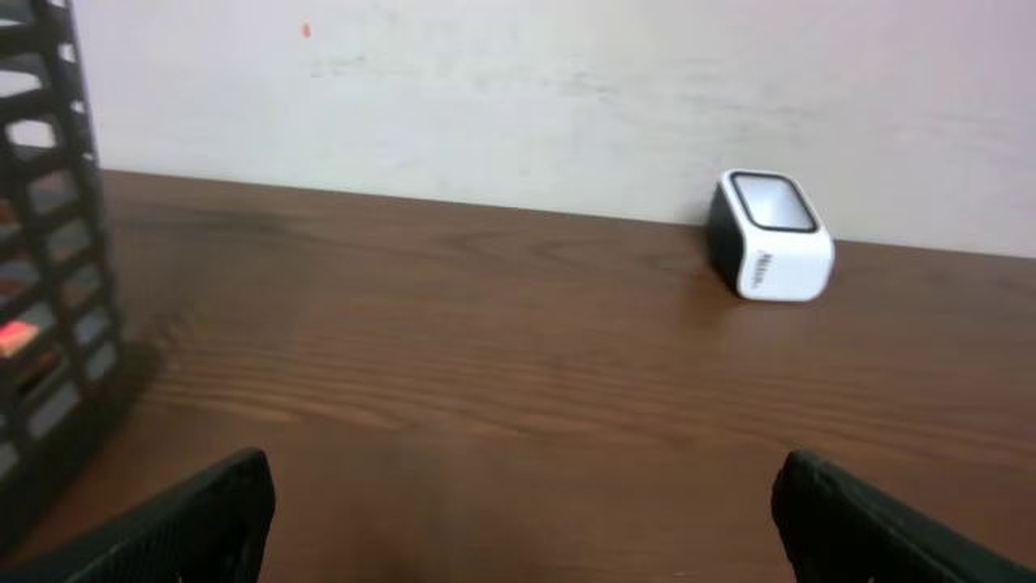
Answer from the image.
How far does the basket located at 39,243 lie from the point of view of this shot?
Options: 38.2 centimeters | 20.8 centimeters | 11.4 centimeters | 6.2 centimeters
20.8 centimeters

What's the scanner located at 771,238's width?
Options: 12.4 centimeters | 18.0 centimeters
12.4 centimeters

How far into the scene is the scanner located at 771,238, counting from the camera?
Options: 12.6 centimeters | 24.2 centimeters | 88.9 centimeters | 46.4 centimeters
46.4 centimeters

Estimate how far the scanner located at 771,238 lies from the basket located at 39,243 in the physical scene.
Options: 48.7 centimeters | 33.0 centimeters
48.7 centimeters

